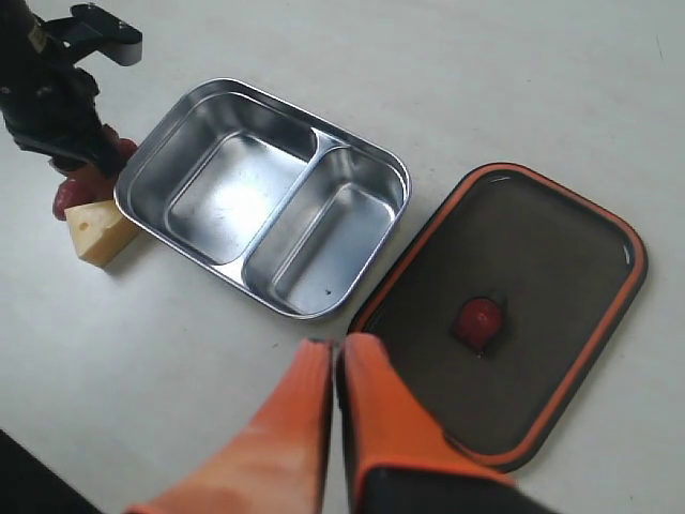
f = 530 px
(1) Give me the depth of the point at x=118, y=387. Tell me briefly.
Solution: From the lens, the point at x=118, y=387 is about 16.7 inches away.
(2) How far does the camera sit from the point at x=344, y=163? Tell me briefly.
Solution: The z-distance from the camera to the point at x=344, y=163 is 17.3 inches.
(3) Please report the distance between the lens and the point at x=681, y=247. Tell me briefly.
Solution: The point at x=681, y=247 lies at roughly 15.9 inches from the camera.
